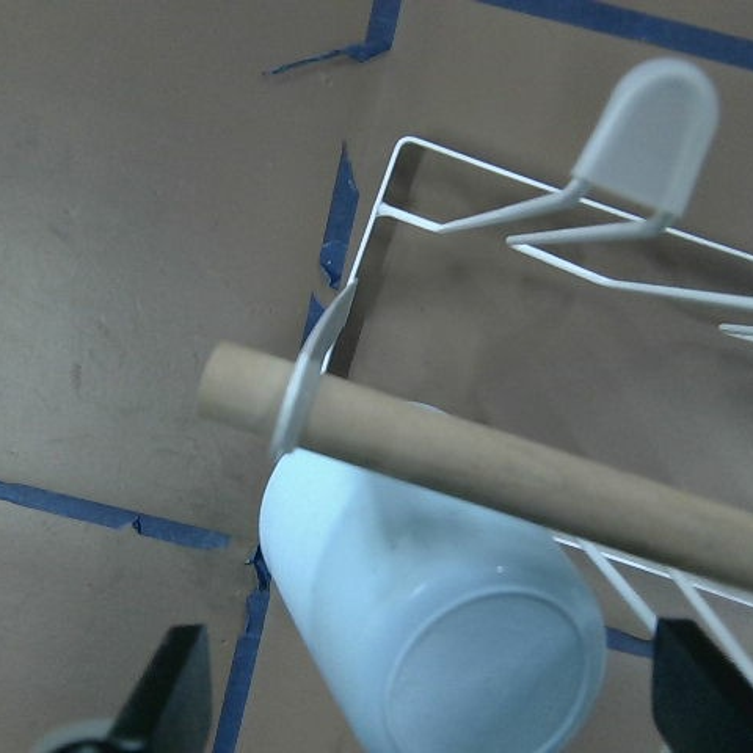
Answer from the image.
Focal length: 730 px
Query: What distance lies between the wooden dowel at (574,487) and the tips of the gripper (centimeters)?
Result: 6.0 cm
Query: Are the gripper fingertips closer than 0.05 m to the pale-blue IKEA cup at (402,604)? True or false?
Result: True
